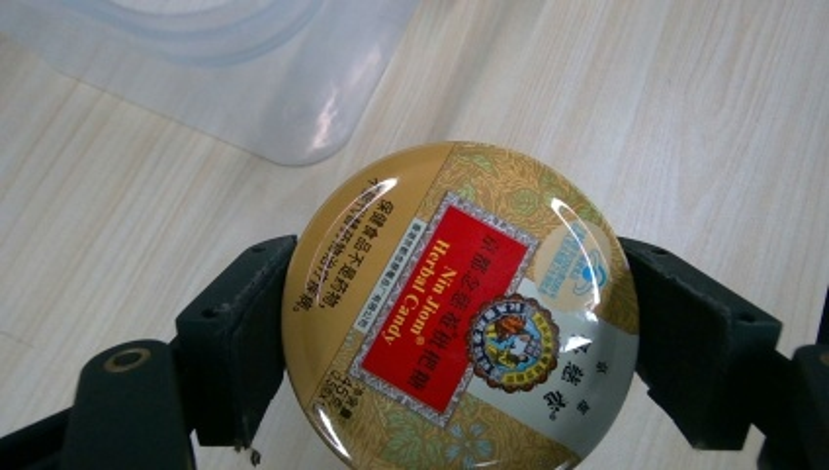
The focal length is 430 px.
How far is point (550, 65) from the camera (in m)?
0.217
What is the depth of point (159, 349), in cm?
6.5
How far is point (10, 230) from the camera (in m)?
0.200
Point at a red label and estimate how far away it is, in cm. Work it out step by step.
Pixel: (468, 265)
Endpoints: (400, 391), (490, 228)
Apparent span = √((490 − 400)² + (391 − 228)²) = 186 px
Real span ≈ 3.4 cm
Distance = focal length × real span ÷ apparent span = 430 × 3.4 ÷ 186 = 7.9 cm
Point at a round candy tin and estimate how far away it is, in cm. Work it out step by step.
Pixel: (462, 314)
Endpoints: (284, 305), (636, 305)
Apparent span = 636 − 284 = 352 px
Real span ≈ 6.7 cm
Distance = focal length × real span ÷ apparent span = 430 × 6.7 ÷ 352 = 8.2 cm
